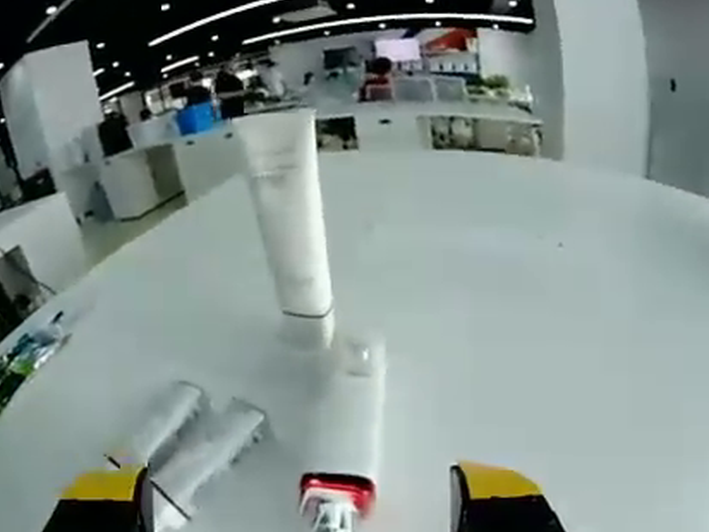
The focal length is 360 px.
Looking through the camera, the tall white squeeze tube located at (287, 213) is about 24.0 centimeters away.
Looking through the camera, the point at (150, 225) is about 296.3 centimeters away.
Looking through the camera, the point at (278, 469) is about 19.2 centimeters away.
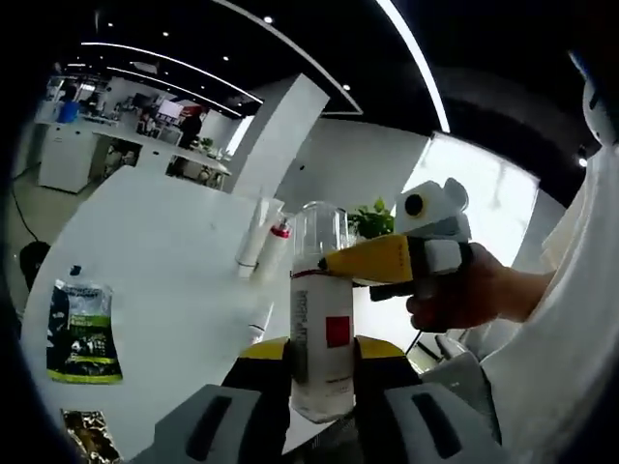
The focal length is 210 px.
Looking through the camera, the white bottle located at (321, 343) is about 8.9 centimeters away.
Looking through the camera, the white table located at (165, 260) is about 31.8 centimeters away.
Looking through the camera, the white tube located at (257, 232) is about 39.5 centimeters away.
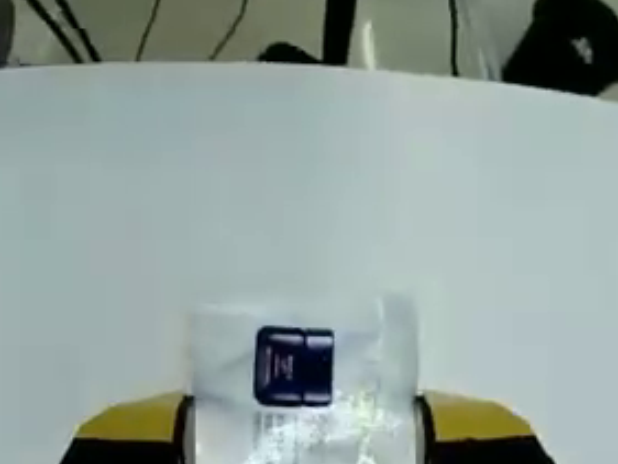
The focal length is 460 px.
Looking through the camera, the point at (372, 128) is about 21.3 centimeters away.
Looking through the camera, the point at (254, 394) is about 11.6 centimeters away.
Looking through the camera, the point at (27, 436) is about 16.8 centimeters away.
